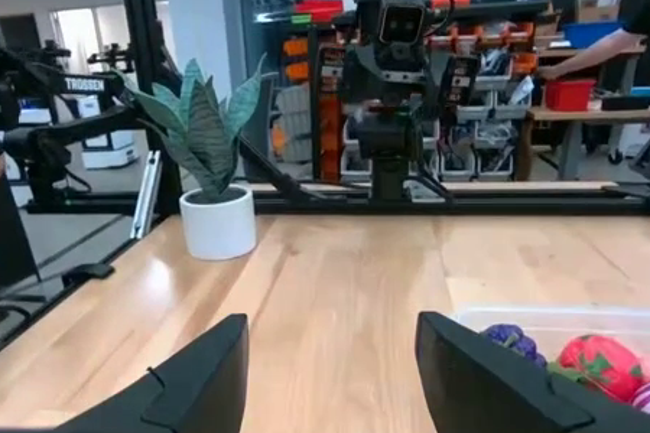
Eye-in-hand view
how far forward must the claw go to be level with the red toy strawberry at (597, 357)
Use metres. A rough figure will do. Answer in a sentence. Along where the gripper points, the separation between its tips and the red toy strawberry at (597, 357) is 0.15 metres.
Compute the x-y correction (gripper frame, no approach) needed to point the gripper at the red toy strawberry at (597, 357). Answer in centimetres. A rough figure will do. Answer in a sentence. To center the red toy strawberry at (597, 357) on the tool axis, the gripper moves 19 centimetres right and 11 centimetres down.
